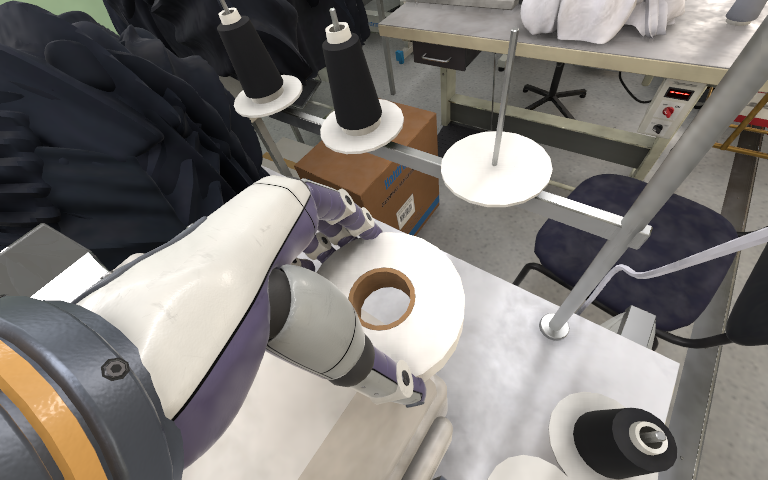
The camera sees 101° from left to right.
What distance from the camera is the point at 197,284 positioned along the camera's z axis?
74mm

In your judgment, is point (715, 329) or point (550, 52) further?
point (715, 329)

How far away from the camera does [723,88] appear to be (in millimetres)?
192

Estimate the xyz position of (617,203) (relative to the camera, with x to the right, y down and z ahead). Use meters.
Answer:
(0.697, -0.109, 0.951)

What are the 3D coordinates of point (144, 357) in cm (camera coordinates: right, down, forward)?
(-4.6, 2.3, 6.1)

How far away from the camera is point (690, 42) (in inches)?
34.07

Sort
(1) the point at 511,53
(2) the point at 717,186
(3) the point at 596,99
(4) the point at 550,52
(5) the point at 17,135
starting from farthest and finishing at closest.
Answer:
(3) the point at 596,99 → (2) the point at 717,186 → (4) the point at 550,52 → (5) the point at 17,135 → (1) the point at 511,53

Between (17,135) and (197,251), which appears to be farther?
(17,135)

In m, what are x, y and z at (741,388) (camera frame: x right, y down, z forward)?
(1.190, 0.494, 1.059)

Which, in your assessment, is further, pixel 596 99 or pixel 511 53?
pixel 596 99

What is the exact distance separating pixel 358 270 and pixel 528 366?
1.416ft

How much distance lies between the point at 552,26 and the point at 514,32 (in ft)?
3.163

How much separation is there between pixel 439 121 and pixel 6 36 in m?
1.953

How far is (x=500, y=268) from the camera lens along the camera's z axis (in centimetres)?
144.9

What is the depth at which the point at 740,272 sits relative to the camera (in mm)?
1269

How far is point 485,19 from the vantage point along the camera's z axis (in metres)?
1.138

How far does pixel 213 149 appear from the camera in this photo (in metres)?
0.641

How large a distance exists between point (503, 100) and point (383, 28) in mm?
1220

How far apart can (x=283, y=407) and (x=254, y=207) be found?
0.195 meters

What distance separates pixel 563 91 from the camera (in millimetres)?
2097

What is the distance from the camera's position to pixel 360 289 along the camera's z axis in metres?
0.200

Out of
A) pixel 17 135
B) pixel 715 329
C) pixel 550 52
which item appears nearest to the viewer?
pixel 17 135

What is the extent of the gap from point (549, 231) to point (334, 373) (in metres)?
0.976
